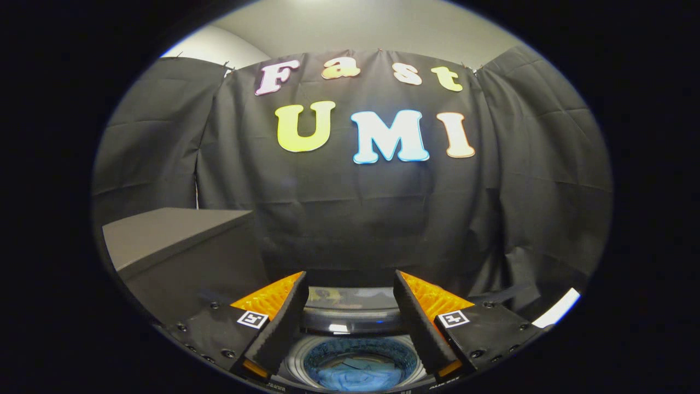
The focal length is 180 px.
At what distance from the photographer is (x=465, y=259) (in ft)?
2.679

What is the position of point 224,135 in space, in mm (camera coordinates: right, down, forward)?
(-724, -439, 722)

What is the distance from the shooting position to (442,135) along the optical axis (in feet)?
2.462

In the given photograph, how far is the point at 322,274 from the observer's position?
0.855 metres

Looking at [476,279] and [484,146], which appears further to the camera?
[476,279]

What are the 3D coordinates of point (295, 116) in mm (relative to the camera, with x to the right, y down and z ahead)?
(-316, -533, 805)

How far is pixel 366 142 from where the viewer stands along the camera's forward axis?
0.791 m

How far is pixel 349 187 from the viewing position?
0.820 metres

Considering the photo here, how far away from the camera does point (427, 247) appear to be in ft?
2.645

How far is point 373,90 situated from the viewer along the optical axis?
2.508 feet

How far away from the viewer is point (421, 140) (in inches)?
29.90

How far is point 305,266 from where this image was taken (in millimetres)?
855

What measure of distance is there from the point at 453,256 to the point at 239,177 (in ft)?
3.990

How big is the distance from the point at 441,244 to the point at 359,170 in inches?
22.77

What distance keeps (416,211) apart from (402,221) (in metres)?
0.085

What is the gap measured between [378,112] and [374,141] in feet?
0.612

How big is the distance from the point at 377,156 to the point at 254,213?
0.697 metres

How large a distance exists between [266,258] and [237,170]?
0.564m

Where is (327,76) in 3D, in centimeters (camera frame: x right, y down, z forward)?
(-16.3, -85.5, 77.7)

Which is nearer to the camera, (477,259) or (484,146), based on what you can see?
(484,146)
